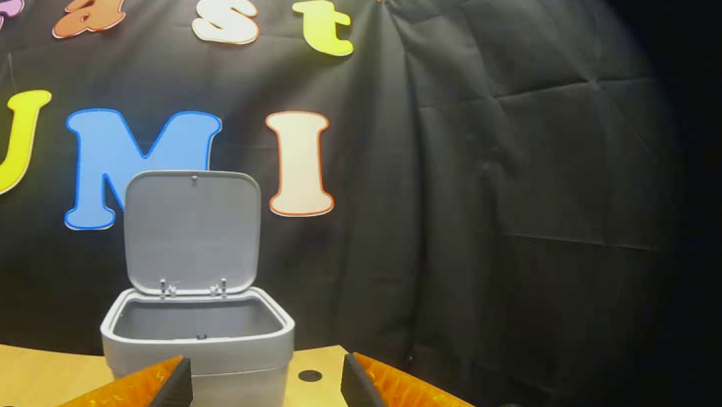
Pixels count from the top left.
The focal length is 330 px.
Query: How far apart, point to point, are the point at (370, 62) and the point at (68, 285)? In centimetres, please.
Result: 108.6 cm
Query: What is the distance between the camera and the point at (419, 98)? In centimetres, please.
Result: Roughly 95.0 cm.
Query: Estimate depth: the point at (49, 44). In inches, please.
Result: The depth is 15.8 in.
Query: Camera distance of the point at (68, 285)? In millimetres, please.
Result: About 438 mm.
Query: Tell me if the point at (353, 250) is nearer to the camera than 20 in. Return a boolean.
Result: false
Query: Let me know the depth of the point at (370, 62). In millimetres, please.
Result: About 921 mm from the camera.
